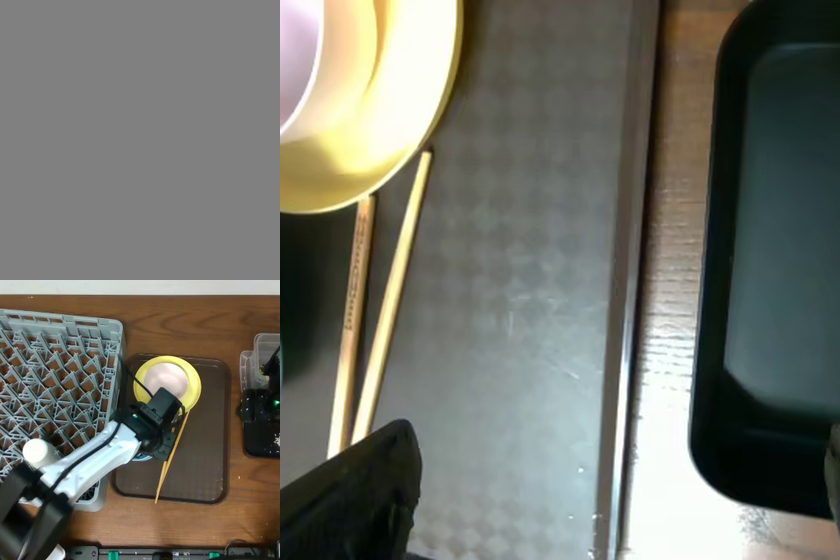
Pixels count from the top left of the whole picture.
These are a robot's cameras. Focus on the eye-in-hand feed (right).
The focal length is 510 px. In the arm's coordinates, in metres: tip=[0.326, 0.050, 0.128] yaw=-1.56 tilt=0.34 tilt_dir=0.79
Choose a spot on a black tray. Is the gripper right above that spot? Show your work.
Black tray: at (820, 234)
Going straight down, the gripper lands at: (689, 299)
Error right in the image ≈ 0.053 m
Error up in the image ≈ 0.031 m
Image right, in the arm's axes = (cos(yaw), sin(yaw)) = (cos(-1.56), sin(-1.56)) = (0.011, -1.000)
Image up, in the arm's axes = (-sin(yaw), cos(yaw)) = (1.000, 0.011)
Move = error right × image right + error up × image up = 0.053 × (0.011, -1.000) + 0.031 × (1.000, 0.011) = (0.032, -0.053) m
Target = tip + move = (0.326, 0.050) + (0.032, -0.053) = (0.358, -0.003) m
Length of the move = √(0.032² + (-0.053)²) = 0.062 m
Lined up (within 0.02 m)? 0.062 ≥ 0.02, so no
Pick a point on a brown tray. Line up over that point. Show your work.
Brown tray: at (526, 280)
Going straight down, the gripper lands at: (689, 299)
Error right in the image ≈ -0.078 m
Error up in the image ≈ 0.005 m
Image right, in the arm's axes = (cos(yaw), sin(yaw)) = (cos(-1.56), sin(-1.56)) = (0.011, -1.000)
Image up, in the arm's axes = (-sin(yaw), cos(yaw)) = (1.000, 0.011)
Move = error right × image right + error up × image up = -0.078 × (0.011, -1.000) + 0.005 × (1.000, 0.011) = (0.004, 0.078) m
Target = tip + move = (0.326, 0.050) + (0.004, 0.078) = (0.330, 0.128) m
Length of the move = √(0.004² + 0.078²) = 0.078 m
Lined up before moving (within 0.02 m)? 0.078 ≥ 0.02, so no
